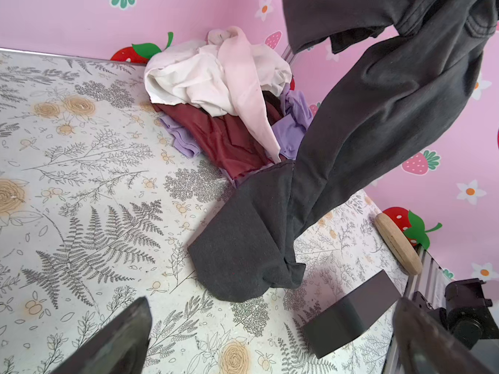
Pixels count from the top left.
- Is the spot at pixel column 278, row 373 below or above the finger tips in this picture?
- Below.
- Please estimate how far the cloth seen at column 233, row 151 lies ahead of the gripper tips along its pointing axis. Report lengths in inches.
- 13.9 inches.
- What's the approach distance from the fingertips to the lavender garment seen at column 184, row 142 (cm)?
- 36.4 centimetres.
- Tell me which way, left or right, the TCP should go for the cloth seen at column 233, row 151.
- Left.
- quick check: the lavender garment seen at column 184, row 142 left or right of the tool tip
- Left.
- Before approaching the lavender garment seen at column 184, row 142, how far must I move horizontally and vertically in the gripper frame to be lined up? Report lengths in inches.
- Left 6.3 inches, down 3.0 inches.
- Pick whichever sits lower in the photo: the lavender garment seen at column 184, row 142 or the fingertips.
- The fingertips.
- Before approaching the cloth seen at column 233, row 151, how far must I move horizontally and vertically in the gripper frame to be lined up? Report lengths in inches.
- Left 2.7 inches, down 3.5 inches.
